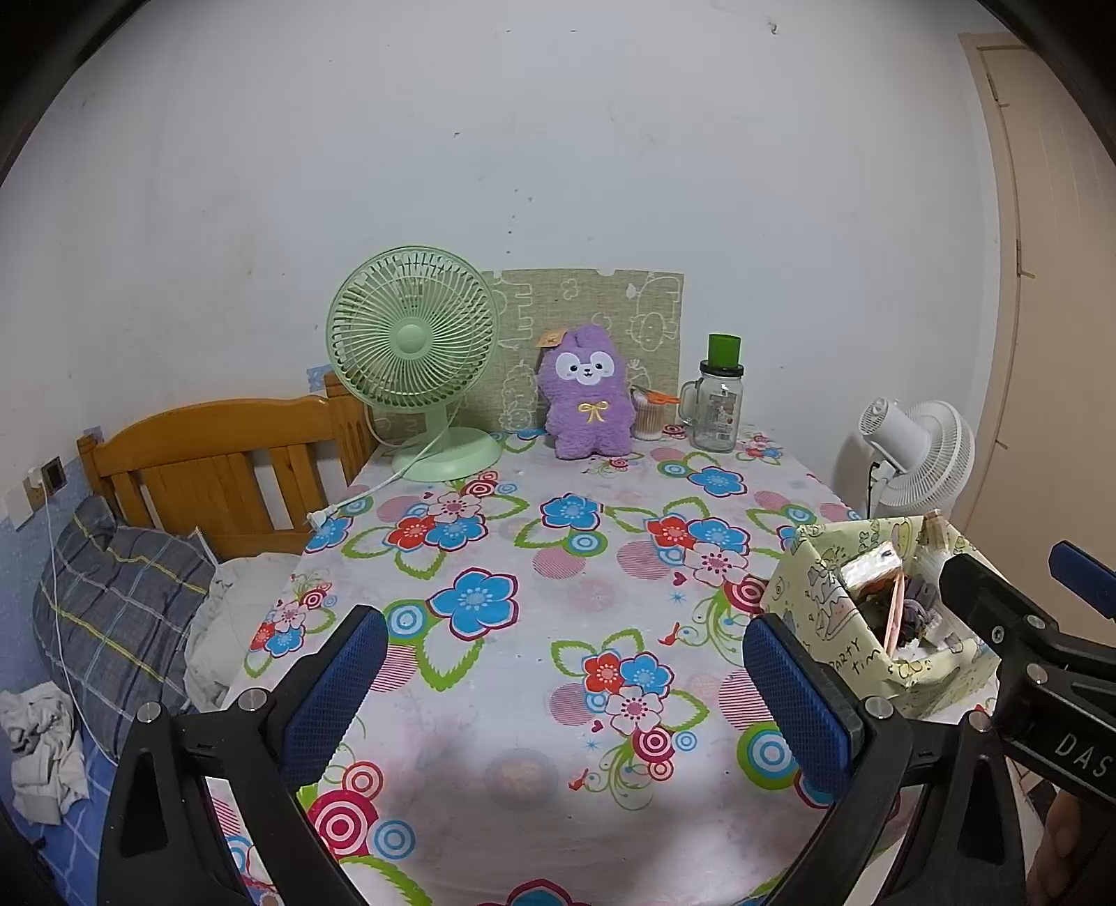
**Question:** If the purple plush toy stays put, which way does the green desk fan go to reach it, right or left?
**Answer:** right

**Question:** What horizontal direction, left or right, takes the pale yellow patterned box at x=803, y=592 to the wooden bed headboard at x=203, y=463 in this picture?
**Answer:** left

**Question:** Answer farther or closer: relative to the camera, which way must the pale yellow patterned box at x=803, y=592 move to reach the green desk fan?
**Answer:** farther

**Question:** Does moving the pale yellow patterned box at x=803, y=592 to where the purple plush toy is mean moving it farther from the camera or closer to the camera?
**Answer:** farther

